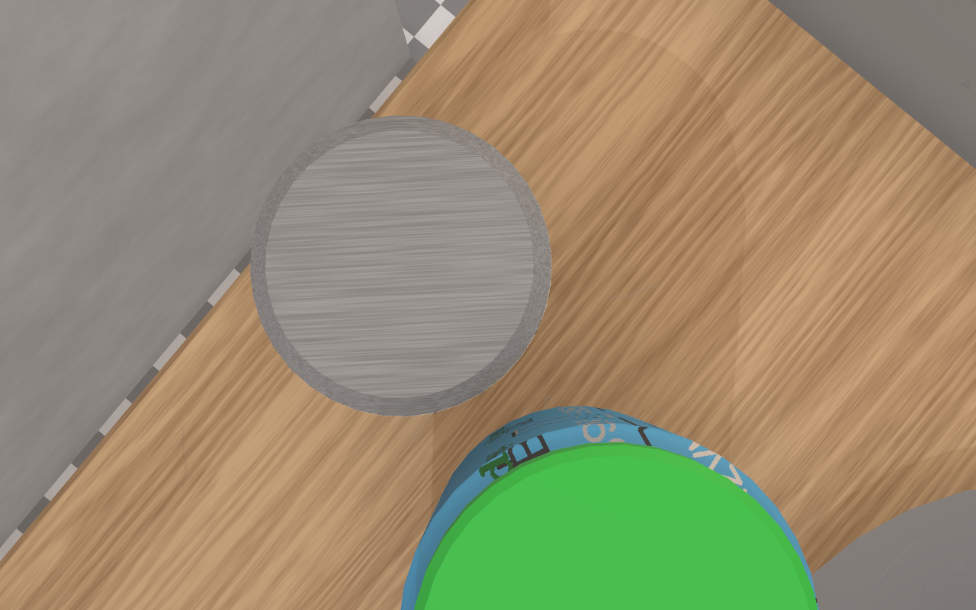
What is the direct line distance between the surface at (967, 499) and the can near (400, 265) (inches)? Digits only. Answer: 7.8
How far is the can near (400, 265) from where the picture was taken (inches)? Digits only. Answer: 12.2
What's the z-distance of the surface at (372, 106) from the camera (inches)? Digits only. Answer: 47.9
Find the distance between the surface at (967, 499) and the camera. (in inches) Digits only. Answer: 16.2
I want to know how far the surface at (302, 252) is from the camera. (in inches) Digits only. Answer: 12.2
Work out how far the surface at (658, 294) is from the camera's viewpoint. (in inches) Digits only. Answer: 16.9
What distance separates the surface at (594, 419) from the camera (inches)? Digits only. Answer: 12.6
